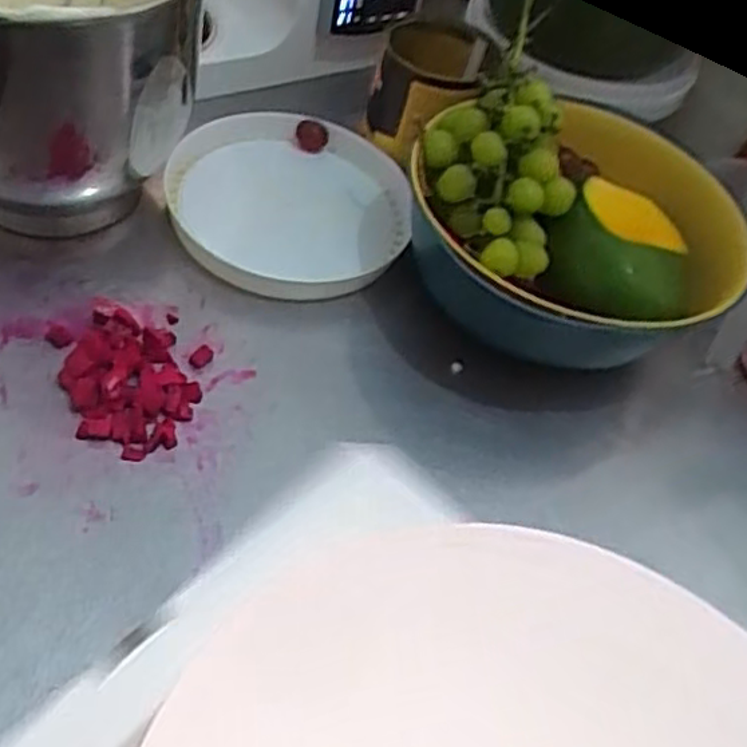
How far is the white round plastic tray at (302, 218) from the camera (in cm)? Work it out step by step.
Edges: (166, 205), (412, 205)
Real size ≈ 20.7 cm
Size in the image = 412 − 166 = 246 px
Focal length ≈ 820 px
Distance from the camera = focal length × real size ÷ size in the image = 820 × 20.7 ÷ 246 = 69.0 cm
